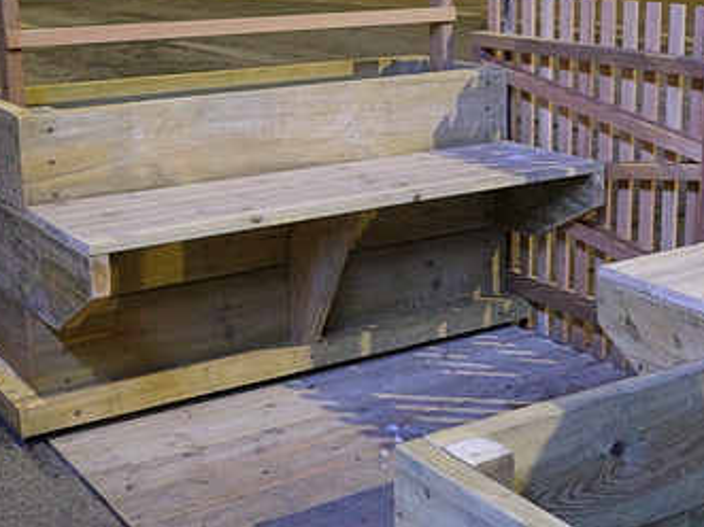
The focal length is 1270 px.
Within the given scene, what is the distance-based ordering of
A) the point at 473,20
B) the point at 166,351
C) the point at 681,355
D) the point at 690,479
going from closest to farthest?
the point at 690,479 < the point at 681,355 < the point at 166,351 < the point at 473,20

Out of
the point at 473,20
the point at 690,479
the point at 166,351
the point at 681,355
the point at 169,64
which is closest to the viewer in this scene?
the point at 690,479

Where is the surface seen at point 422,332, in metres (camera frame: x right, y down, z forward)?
(0.31, 0.30, 5.60)

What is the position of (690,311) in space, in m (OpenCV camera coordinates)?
(0.84, 0.12, 3.13)

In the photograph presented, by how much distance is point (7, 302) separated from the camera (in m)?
4.86

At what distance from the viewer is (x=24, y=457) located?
14.9ft

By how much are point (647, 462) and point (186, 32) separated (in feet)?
9.78

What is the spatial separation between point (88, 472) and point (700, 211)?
8.20 feet

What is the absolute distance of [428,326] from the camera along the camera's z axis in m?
5.62

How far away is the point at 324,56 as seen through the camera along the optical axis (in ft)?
46.6

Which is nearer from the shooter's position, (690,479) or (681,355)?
(690,479)

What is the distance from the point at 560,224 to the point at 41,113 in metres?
2.23

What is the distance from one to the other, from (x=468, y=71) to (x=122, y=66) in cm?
925

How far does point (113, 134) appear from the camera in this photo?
4684 mm

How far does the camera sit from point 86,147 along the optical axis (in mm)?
4628

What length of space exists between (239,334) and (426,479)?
3.11 metres

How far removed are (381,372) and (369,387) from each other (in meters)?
0.18

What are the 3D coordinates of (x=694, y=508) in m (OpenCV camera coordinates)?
(0.74, 0.53, 2.72)

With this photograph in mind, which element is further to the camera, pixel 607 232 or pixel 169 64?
pixel 169 64

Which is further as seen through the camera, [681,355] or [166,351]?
[166,351]

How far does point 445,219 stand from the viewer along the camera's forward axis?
5.71 metres

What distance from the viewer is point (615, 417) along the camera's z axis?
2.42 meters

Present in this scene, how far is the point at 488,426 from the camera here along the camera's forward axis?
7.43ft
